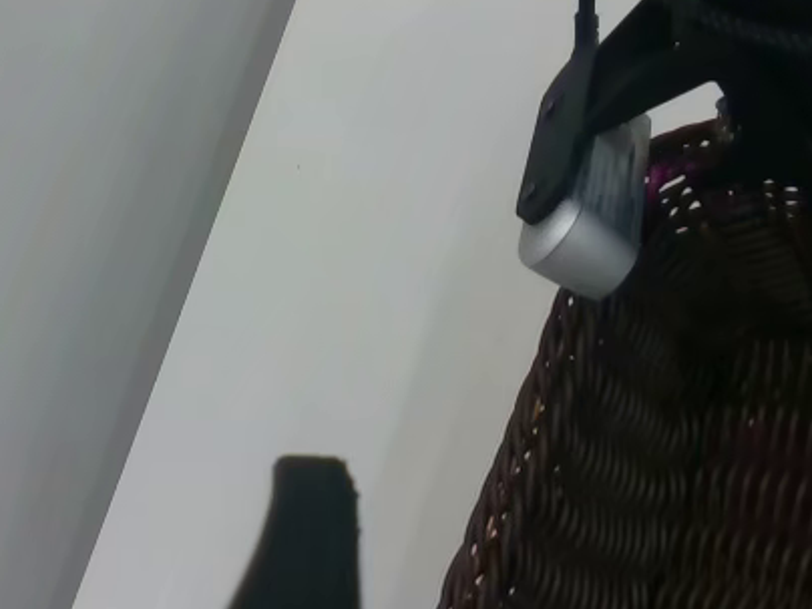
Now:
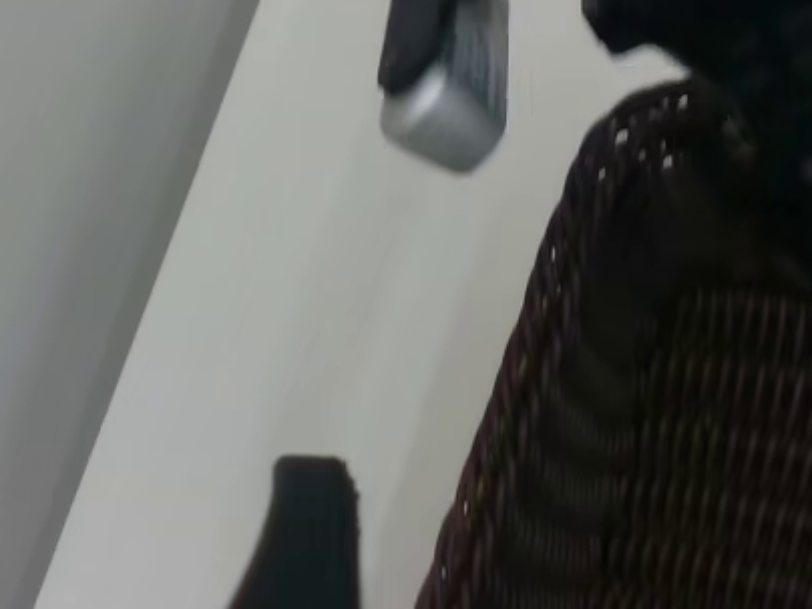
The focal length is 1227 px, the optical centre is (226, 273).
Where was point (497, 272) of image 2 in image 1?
[507, 344]
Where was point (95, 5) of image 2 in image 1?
[109, 81]
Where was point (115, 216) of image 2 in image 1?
[128, 286]
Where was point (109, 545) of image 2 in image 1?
out of view
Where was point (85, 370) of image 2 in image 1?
[97, 440]
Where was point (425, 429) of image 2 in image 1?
[437, 501]
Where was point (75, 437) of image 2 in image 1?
[87, 507]
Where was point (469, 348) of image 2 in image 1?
[480, 420]
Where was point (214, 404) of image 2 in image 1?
[226, 476]
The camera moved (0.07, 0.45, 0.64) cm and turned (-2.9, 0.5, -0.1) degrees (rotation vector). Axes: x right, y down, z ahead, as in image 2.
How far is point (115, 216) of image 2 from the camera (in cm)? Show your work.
Same point in image 1: (128, 286)
Lens distortion: small
Corrected for the turn = (128, 286) rotated by (2.9, -0.5, 0.1) degrees = (117, 224)
Disparity in y = 224 - 216 = 8 px, too small to triangulate
Depth ~ 73.7 cm
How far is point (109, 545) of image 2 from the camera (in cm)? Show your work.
Same point in image 1: out of view, so can't triangulate
Depth ~ 63.8 cm
